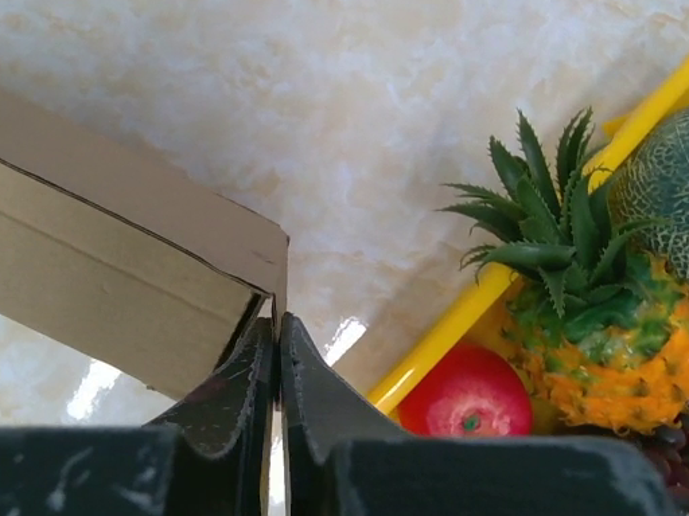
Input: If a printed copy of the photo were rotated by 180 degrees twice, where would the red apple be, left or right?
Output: right
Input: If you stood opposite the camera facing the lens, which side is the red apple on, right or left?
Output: left
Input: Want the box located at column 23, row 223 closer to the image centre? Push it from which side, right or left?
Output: left
